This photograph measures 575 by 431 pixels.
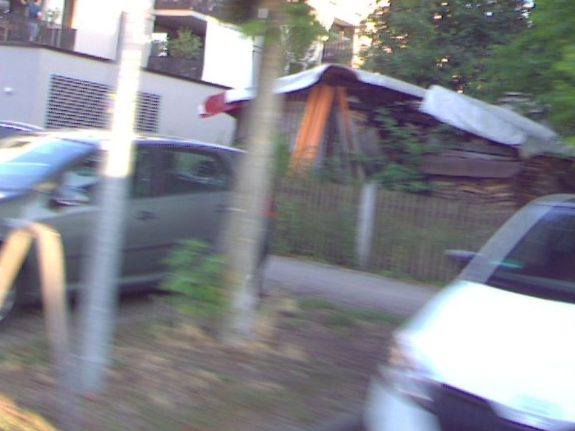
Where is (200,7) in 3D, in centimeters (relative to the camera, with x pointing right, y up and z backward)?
(-327, 770, -3144)

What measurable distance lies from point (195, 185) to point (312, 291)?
1.71 metres

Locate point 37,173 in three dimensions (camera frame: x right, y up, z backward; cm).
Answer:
(-191, 32, -657)

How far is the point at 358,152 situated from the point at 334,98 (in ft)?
3.23

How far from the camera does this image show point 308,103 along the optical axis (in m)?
14.2

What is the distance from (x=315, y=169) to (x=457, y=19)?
10.0 m

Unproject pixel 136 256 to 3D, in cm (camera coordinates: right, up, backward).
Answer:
(-122, -32, -693)

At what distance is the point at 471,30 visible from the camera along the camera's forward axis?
20479 millimetres

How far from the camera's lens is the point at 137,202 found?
22.7 ft

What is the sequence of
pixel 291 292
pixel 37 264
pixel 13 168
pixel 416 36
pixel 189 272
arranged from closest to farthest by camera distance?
pixel 189 272 < pixel 37 264 < pixel 13 168 < pixel 291 292 < pixel 416 36

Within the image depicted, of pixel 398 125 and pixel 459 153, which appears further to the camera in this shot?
pixel 398 125

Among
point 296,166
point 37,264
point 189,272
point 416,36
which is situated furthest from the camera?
point 416,36

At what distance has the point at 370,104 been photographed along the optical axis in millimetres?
14888

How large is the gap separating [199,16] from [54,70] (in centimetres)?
1657

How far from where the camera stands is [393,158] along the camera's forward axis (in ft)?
52.6

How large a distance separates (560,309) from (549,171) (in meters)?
10.3

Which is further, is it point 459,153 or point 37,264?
point 459,153

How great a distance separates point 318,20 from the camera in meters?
5.63

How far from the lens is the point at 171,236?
7.14 metres

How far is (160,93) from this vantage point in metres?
17.4

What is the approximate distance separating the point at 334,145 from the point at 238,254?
8670 millimetres

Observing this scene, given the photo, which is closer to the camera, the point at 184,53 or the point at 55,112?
the point at 55,112

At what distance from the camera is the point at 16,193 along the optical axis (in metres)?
6.30
